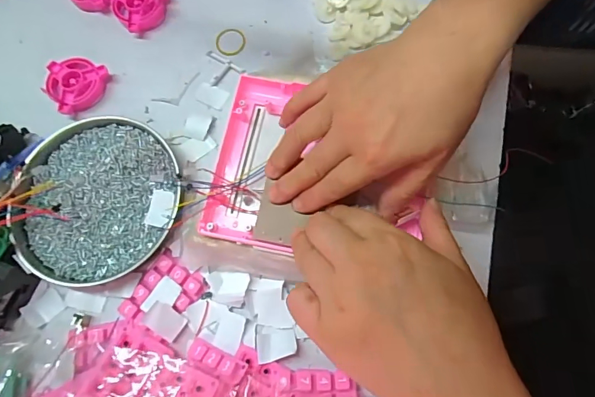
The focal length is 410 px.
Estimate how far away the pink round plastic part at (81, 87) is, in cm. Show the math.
Edge pixels: (44, 80), (111, 80)
Physical size ≈ 6.2 cm
Size in pixels = 111 - 44 = 67 px
Depth = focal length · physical size / size in pixels = 410 · 6.2 / 67 = 37.9 cm
